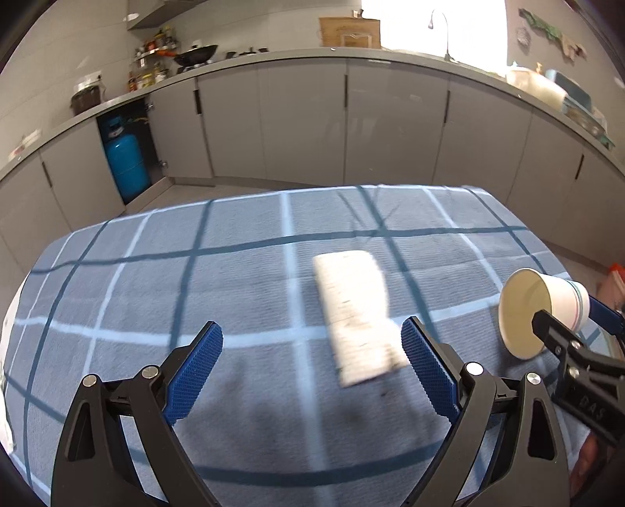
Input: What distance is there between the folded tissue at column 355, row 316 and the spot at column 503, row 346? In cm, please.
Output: Roughly 14.2 centimetres.
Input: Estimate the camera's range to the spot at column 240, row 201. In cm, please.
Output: 30.9 centimetres.
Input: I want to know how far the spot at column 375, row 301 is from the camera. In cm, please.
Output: It's 16.4 centimetres away.
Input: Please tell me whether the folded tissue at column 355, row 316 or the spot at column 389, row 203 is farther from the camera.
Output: The spot at column 389, row 203 is deeper.
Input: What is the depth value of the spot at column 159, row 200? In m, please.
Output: Estimated at 1.394 metres.
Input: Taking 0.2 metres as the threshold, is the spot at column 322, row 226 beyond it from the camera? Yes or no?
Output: Yes
